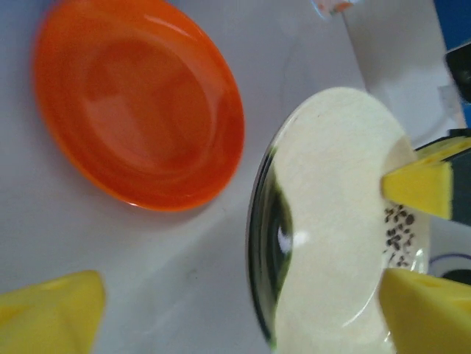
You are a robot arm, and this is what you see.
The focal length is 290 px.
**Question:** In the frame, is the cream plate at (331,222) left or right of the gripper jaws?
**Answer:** Right.

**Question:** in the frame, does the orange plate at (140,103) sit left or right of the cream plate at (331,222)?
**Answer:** Left.

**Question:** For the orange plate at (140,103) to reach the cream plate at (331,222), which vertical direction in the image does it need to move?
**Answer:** Down.

